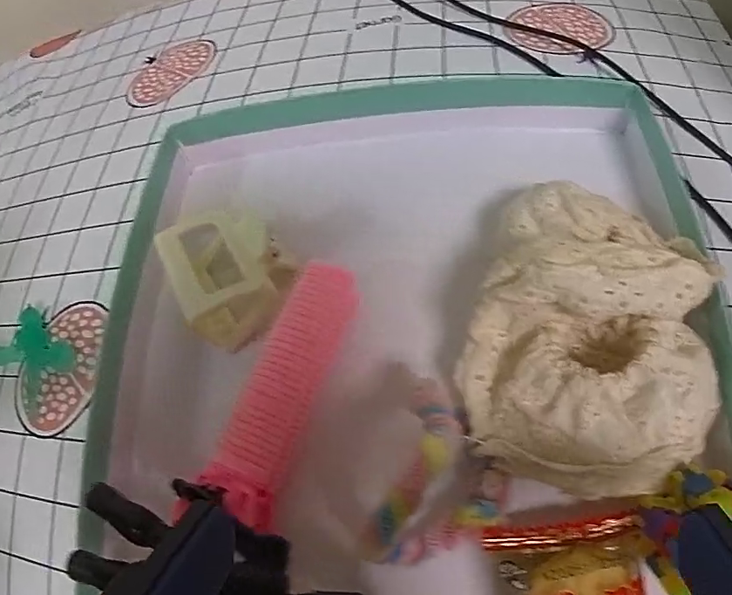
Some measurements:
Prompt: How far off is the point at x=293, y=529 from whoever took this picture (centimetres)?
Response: 17.7 centimetres

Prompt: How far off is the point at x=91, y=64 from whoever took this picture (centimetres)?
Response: 38.3 centimetres

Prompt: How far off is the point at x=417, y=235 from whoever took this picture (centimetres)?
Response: 22.7 centimetres

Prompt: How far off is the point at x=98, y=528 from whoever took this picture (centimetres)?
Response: 17.0 centimetres

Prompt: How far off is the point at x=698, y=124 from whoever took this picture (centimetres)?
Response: 23.9 centimetres

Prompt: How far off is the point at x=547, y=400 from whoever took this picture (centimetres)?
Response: 15.3 centimetres

